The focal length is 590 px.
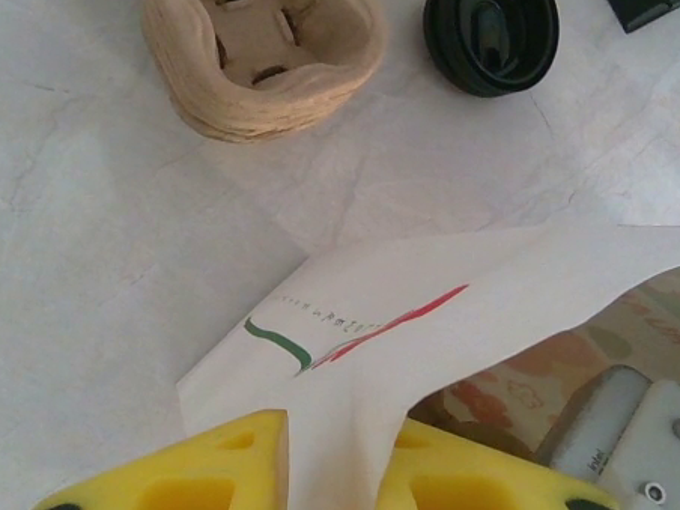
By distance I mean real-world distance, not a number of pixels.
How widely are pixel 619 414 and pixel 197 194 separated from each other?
0.790 feet

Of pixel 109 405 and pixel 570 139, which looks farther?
pixel 570 139

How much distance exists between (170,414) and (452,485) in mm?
262

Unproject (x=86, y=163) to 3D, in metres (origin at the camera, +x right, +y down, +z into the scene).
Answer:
(-0.136, -0.049, 0.309)

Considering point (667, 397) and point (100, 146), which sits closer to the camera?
point (667, 397)

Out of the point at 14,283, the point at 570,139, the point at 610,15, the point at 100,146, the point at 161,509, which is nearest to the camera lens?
the point at 161,509

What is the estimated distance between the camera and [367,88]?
0.38m

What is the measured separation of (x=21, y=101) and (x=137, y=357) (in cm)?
14.9

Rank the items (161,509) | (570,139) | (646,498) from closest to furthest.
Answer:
(161,509) → (646,498) → (570,139)

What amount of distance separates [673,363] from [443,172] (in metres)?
0.22

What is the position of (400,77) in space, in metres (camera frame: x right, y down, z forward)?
(0.040, -0.118, 0.388)

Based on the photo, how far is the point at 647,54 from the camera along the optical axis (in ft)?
1.56

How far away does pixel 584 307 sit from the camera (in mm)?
90

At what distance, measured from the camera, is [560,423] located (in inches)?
6.76

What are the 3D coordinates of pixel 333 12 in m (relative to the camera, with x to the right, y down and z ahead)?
(-0.003, -0.124, 0.295)

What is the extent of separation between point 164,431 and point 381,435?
0.837 feet

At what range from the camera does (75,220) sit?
0.30m

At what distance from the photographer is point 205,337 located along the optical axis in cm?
32.0

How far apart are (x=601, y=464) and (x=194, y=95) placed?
213mm

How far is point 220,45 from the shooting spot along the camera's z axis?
29.2 centimetres

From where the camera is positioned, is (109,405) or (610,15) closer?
(109,405)

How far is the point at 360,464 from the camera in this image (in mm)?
80

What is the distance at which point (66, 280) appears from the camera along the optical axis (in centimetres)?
29.8
